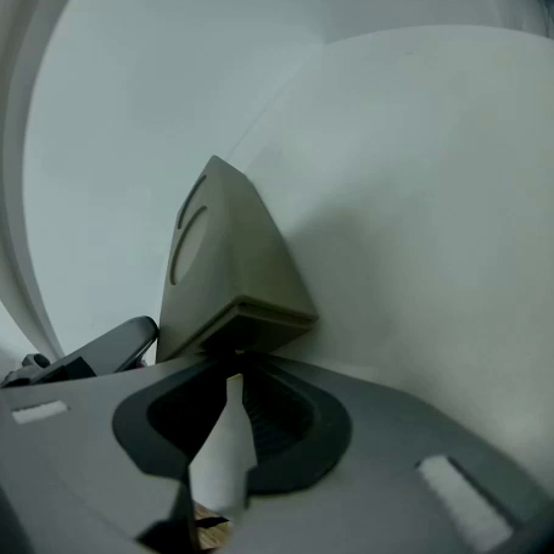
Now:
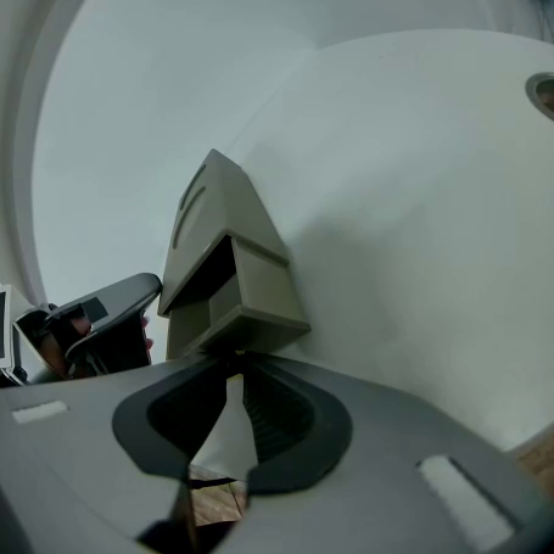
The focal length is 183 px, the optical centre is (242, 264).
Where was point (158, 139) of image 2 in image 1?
[154, 143]
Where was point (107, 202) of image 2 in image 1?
[102, 211]
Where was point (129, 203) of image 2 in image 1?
[125, 212]
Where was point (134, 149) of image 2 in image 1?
[128, 154]
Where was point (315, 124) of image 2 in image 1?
[337, 130]
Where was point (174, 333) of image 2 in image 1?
hidden
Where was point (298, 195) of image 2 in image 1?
[324, 221]
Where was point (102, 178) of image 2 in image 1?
[95, 186]
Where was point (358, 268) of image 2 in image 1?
[407, 335]
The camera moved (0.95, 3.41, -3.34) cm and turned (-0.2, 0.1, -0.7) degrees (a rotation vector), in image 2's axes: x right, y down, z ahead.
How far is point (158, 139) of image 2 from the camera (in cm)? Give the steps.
In image 1: (154, 143)
Lens distortion: too large to triangulate
Depth ≈ 41.0 cm
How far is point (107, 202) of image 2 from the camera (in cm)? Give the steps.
In image 1: (102, 211)
Lens distortion: too large to triangulate
Depth ≈ 51.0 cm
